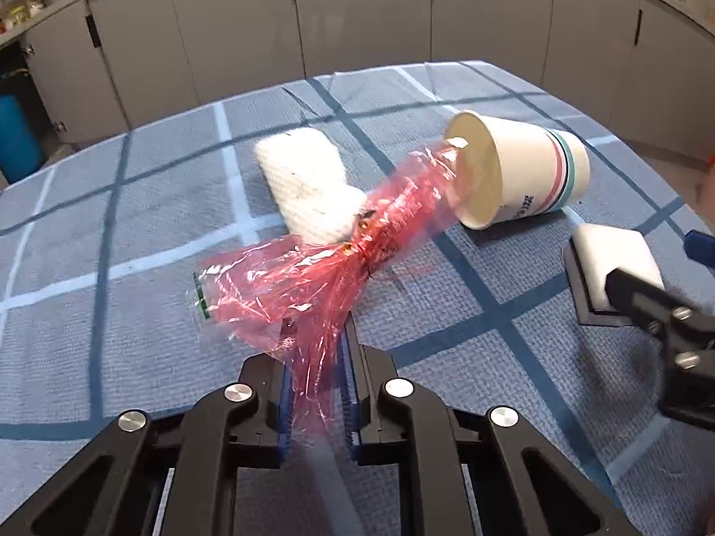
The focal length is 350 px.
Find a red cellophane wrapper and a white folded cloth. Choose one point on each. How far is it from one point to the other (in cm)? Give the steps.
Red cellophane wrapper: at (317, 275), depth: about 11.9 cm
White folded cloth: at (311, 185), depth: about 19.6 cm
Gap in the image plane: about 4.3 cm
Depth gap = 19.6 - 11.9 = 7.7 cm
Total distance = sqrt(gap in the image plane^2 + depth gap^2) = sqrt(4.3^2 + 7.7^2) = 8.8 cm
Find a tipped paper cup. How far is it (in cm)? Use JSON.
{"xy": [519, 174], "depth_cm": 15.4}
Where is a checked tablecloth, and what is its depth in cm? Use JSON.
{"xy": [53, 275], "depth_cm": 20.3}
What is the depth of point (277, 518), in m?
0.100
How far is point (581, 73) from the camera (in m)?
0.855
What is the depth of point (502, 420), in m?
0.062
